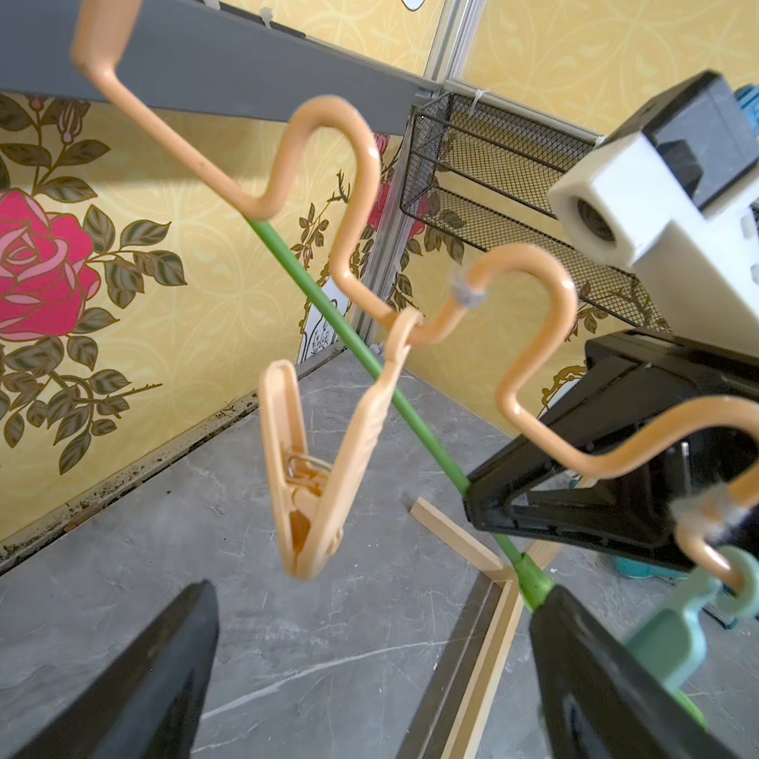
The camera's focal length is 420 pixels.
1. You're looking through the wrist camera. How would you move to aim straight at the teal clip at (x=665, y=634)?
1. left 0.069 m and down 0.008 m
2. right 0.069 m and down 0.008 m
2
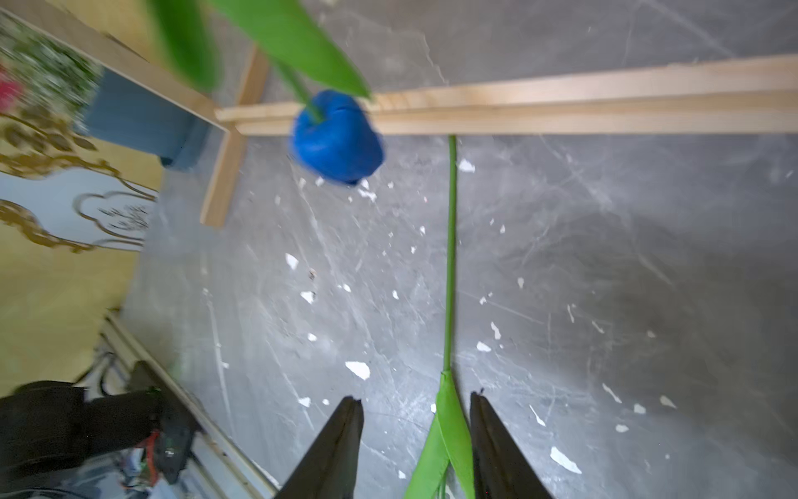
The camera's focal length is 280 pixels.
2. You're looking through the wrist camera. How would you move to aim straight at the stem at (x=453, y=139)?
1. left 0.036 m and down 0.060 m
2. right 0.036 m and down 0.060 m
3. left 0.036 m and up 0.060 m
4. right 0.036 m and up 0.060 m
4
